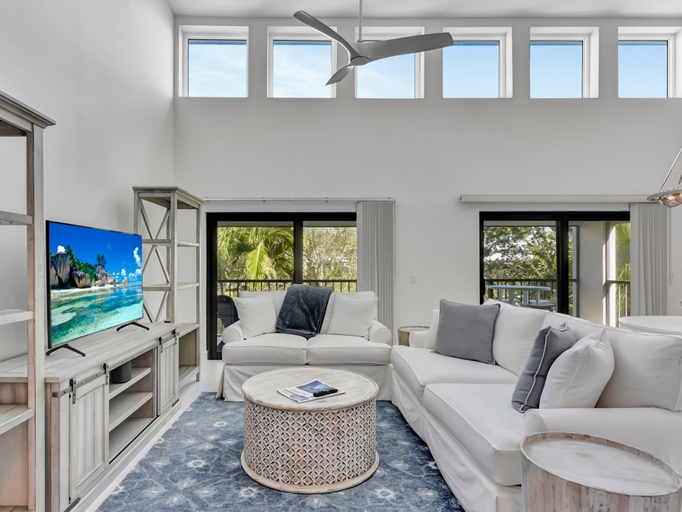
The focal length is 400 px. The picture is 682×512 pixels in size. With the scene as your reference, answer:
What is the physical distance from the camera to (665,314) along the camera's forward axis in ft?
16.0

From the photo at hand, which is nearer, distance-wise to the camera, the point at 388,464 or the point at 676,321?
the point at 388,464

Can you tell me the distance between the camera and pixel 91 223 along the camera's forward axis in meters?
2.85

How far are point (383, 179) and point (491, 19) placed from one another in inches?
91.1

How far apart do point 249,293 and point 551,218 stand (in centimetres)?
369

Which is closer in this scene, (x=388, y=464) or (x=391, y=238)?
(x=388, y=464)

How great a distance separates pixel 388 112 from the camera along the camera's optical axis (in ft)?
15.7

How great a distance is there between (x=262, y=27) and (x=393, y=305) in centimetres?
364

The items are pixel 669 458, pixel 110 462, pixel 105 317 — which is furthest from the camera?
pixel 105 317

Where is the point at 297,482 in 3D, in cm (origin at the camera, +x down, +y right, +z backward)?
(116, -23, -204)

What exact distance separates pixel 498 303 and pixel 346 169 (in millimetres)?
2421

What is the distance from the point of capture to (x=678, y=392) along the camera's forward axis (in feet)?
5.78

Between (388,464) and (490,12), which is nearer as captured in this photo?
(388,464)

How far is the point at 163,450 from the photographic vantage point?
2.41 meters

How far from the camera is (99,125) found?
296 centimetres

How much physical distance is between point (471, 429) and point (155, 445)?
1.92 meters

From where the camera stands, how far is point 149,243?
11.3ft

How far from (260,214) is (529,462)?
390 cm

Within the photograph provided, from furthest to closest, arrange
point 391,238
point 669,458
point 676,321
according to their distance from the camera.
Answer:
point 391,238 → point 676,321 → point 669,458

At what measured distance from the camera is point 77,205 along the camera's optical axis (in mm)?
2685

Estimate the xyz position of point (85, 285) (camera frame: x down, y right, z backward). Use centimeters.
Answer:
(17, -151, -227)

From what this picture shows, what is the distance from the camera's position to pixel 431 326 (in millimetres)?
3383

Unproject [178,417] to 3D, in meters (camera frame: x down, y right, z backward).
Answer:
(1.21, -1.23, -2.95)
